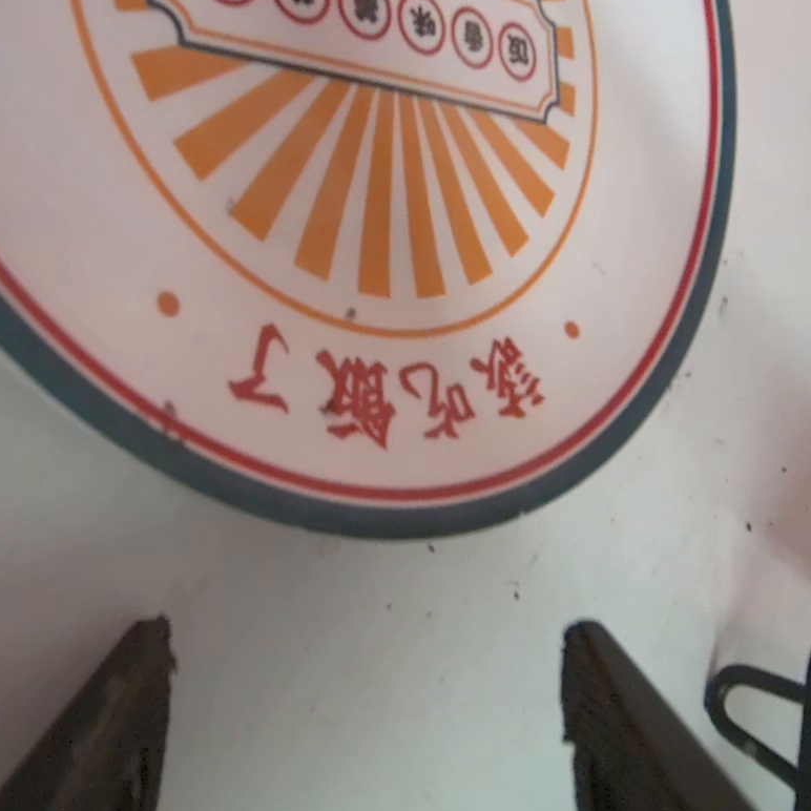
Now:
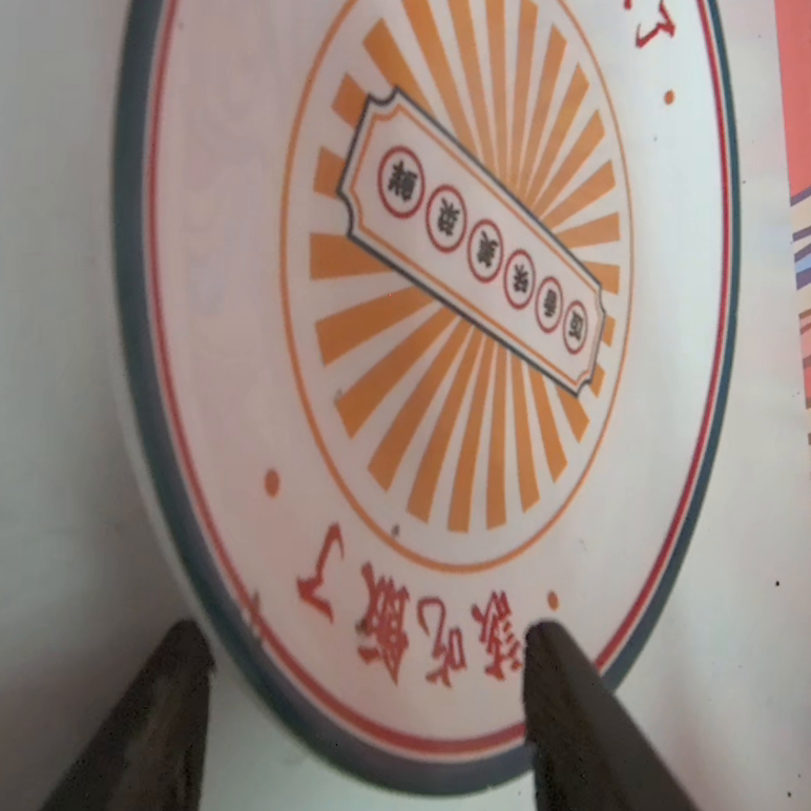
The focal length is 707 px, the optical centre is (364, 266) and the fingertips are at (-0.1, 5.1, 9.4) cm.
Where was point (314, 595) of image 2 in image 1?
[256, 392]
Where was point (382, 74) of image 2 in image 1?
out of view
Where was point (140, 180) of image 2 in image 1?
out of view
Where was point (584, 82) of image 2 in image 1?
out of view
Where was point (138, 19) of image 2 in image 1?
out of view
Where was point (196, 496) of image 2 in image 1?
[56, 336]
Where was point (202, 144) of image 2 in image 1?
out of view
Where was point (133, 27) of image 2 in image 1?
out of view
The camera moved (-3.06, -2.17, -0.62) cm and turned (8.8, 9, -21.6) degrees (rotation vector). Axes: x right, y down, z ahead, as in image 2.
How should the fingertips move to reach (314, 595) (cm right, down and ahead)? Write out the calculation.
Same point in image 1: (256, 392)
Lens distortion: small
Corrected for the turn = (256, 392) rotated by (-8.8, -9, 21.6) degrees = (71, 438)
Parallax in x = 71 − 314 = -243 px
Pixels from centre = 71 − 364 = -293 px
Depth = (focal length × move right − pixels from centre × move ahead) / parallax = (707 × (-3.06) − (-293) × (-0.62)) / (-243) = (-2163.42 − 181.66) / (-243) = -2345.08 / (-243) = 9.7 cm
Right of the camera ≈ -0.7 cm
Down from the camera ≈ 4.2 cm
Offset = (right, down, depth) − fingertips = (-0.7, 4.2, 9.7) − (-0.1, 5.1, 9.4) = (-0.6, -0.9, 0.3) cm
Between the fingers? maybe
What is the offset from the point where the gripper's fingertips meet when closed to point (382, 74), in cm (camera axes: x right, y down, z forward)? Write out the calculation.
Same point in image 1: out of view, so can't triangulate
Estimated depth ≈ 11.7 cm
Right of the camera ≈ 0.3 cm
Down from the camera ≈ -3.0 cm
Offset = (right, down, depth) − fingertips = (0.3, -3.0, 11.7) − (-0.1, 5.1, 9.4) = (0.4, -8.1, 2.3) cm
Between the fingers? no
